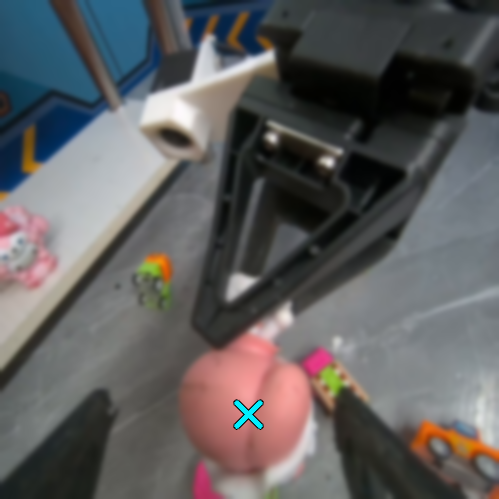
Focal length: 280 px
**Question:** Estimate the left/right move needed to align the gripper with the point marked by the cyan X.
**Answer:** 8 mm to the right.

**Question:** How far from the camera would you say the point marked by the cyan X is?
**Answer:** 79 mm.

